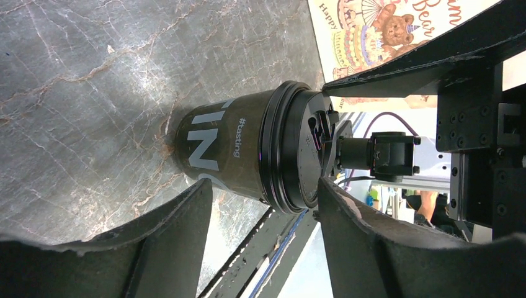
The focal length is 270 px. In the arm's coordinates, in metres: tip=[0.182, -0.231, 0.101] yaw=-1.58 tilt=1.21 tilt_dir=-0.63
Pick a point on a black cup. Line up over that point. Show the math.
Black cup: at (254, 142)
Where the gripper would land: (263, 183)
Offset right in the picture ≈ -0.003 m
Offset up in the picture ≈ 0.022 m
Picture right, in the arm's axes = (cos(yaw), sin(yaw)) = (cos(-1.58), sin(-1.58)) = (-0.009, -1.000)
Picture up, in the arm's axes = (-sin(yaw), cos(yaw)) = (1.000, -0.009)
Move = offset right × picture right + offset up × picture up = -0.003 × (-0.009, -1.000) + 0.022 × (1.000, -0.009) = (0.022, 0.003) m
New position = tip + move = (0.182, -0.231) + (0.022, 0.003) = (0.204, -0.228) m
Length of the move = √(0.022² + 0.003²) = 0.022 m
Lined up to begin with (within 0.02 m)? 0.022 ≥ 0.02, so no
